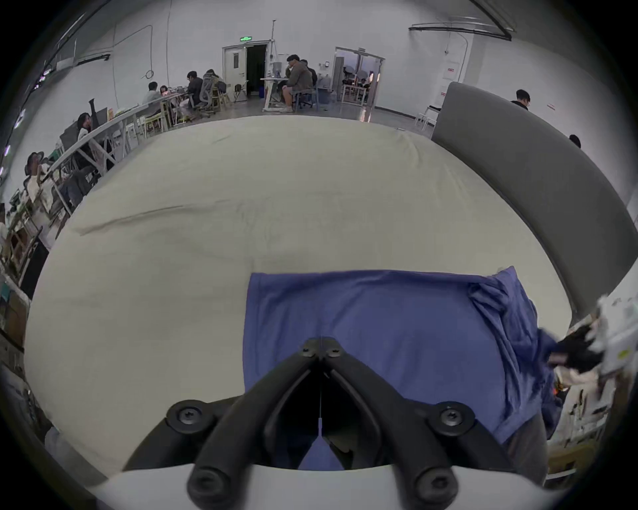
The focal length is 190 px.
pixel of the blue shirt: [379, 328]
